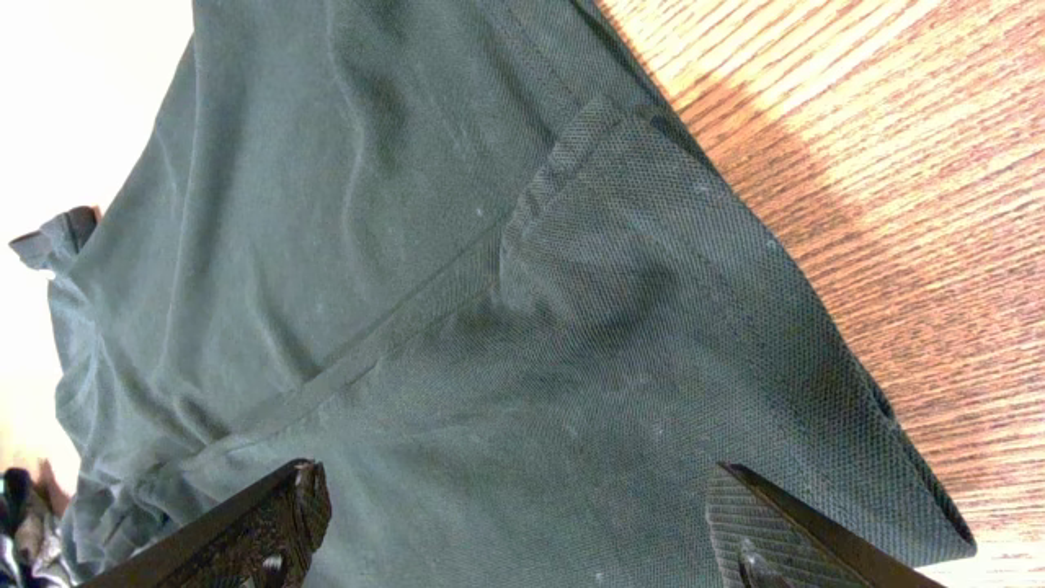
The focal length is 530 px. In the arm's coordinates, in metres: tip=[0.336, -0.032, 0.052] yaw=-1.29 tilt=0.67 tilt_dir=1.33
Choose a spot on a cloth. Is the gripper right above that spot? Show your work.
Cloth: pixel (430, 278)
Spot straight below the gripper: (650, 395)
Error right in the image ≈ -0.084 m
Error up in the image ≈ 0.027 m
Image right, in the arm's axes = (cos(yaw), sin(yaw)) = (cos(-1.29), sin(-1.29)) = (0.277, -0.961)
Image up, in the arm's axes = (-sin(yaw), cos(yaw)) = (0.961, 0.277)
Move = error right × image right + error up × image up = -0.084 × (0.277, -0.961) + 0.027 × (0.961, 0.277) = (0.003, 0.088) m
Goal = tip + move = (0.336, -0.032) + (0.003, 0.088) = (0.339, 0.056) m
Length of the move = √(0.003² + 0.088²) = 0.088 m
Lined up (within 0.02 m)? 0.088 ≥ 0.02, so no
